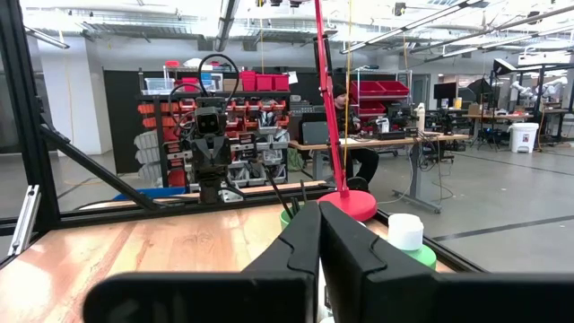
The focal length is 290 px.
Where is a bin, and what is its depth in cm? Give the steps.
Pixel: (523, 130)
Edges: (523, 123), (523, 152)
Size in the image = 152 - 123 = 29 px
Physical size ~ 50.1 cm
Depth = focal length * physical size / size in the image = 290 * 50.1 / 29 = 501.0 cm
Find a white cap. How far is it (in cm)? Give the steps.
Pixel: (405, 224)
Edges: (388, 231), (422, 231)
Size in the image = 422 - 388 = 34 px
Physical size ~ 2.6 cm
Depth = focal length * physical size / size in the image = 290 * 2.6 / 34 = 22.2 cm
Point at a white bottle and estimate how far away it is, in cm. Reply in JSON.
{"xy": [419, 109], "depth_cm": 294.1}
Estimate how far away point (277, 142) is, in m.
2.197
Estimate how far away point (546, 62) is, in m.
4.885
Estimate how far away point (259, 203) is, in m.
0.760
